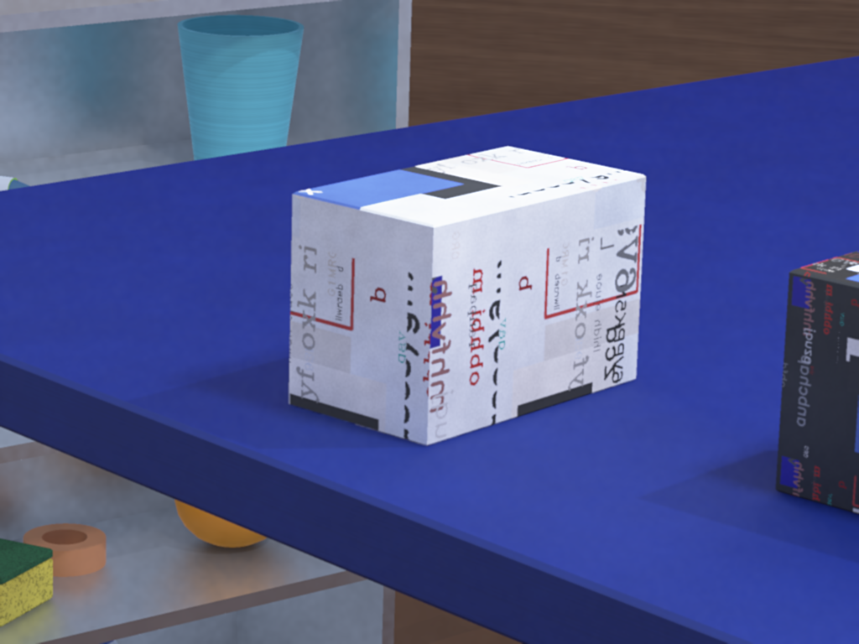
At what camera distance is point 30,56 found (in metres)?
2.067

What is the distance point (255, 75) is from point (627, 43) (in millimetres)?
1535

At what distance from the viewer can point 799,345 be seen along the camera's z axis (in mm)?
996

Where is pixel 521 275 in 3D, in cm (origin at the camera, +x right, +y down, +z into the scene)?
(3.3, -1.7, 107.2)

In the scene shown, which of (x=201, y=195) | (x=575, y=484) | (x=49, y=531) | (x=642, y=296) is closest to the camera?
(x=575, y=484)

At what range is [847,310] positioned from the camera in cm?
98.1

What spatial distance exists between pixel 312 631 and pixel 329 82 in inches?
16.25

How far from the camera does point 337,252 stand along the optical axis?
3.487 feet

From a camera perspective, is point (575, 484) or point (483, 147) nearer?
point (575, 484)

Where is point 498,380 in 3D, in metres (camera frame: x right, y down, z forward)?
(0.025, 0.021, 1.074)

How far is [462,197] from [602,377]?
9.8 cm

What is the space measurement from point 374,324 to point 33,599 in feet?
3.299

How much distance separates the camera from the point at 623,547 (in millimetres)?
956

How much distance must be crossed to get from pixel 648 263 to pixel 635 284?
18.9cm

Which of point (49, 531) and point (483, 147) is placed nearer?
point (483, 147)

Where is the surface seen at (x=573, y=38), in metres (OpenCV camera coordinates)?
(0.168, -0.331, 3.514)

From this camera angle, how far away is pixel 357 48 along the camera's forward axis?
6.780 feet

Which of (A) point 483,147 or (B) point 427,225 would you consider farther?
(A) point 483,147

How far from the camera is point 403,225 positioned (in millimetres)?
1039

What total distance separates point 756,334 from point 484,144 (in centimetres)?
36.7

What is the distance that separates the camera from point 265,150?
1.515 metres

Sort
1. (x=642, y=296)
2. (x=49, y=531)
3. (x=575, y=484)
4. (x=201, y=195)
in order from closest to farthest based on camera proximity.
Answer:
(x=575, y=484) → (x=642, y=296) → (x=201, y=195) → (x=49, y=531)

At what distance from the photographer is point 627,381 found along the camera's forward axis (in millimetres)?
1135
